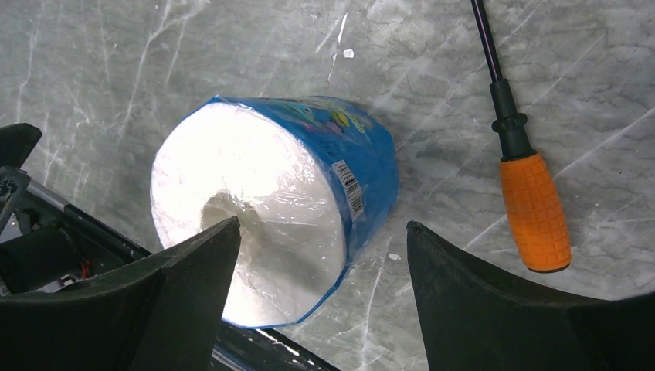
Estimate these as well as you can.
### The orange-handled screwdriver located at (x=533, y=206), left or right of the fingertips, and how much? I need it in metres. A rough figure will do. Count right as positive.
0.11

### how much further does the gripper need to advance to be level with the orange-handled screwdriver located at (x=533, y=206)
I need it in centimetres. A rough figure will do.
2

